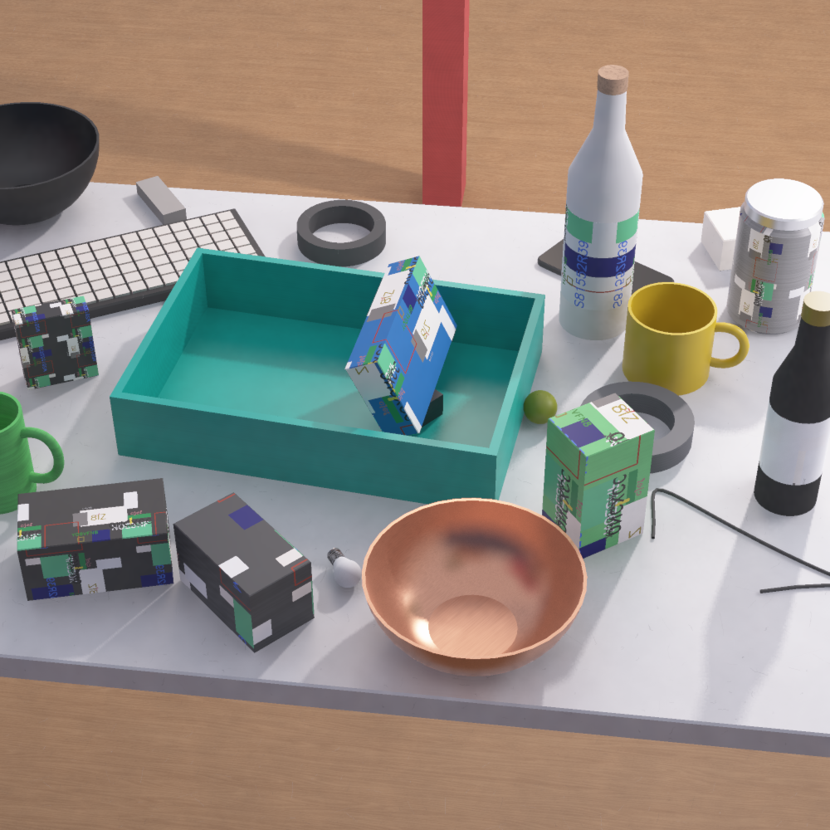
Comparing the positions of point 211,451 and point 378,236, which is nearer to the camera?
point 211,451

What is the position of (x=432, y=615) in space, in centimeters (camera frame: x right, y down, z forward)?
(1.5, 17.8, 152.8)

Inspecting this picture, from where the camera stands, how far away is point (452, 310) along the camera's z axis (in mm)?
1808

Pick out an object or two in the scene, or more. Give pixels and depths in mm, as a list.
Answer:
- bulb (344, 568): 1545 mm
- ball (539, 407): 1712 mm

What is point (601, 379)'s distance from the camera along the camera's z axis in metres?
1.790

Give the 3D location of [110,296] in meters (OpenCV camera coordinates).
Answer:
(-0.333, -0.129, 1.876)

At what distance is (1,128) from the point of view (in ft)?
6.809

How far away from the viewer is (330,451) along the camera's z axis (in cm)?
163.1

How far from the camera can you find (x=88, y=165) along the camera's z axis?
197.3cm

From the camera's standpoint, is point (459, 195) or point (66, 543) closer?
point (66, 543)

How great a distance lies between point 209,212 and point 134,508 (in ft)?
1.926

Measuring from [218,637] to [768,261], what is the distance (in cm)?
70.2

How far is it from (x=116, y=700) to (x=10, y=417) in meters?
0.781

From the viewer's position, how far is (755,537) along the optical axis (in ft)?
5.261

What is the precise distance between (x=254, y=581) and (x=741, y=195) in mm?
2038

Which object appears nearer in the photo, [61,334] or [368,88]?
[61,334]

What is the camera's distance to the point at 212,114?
351.2cm

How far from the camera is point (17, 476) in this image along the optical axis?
1620 mm
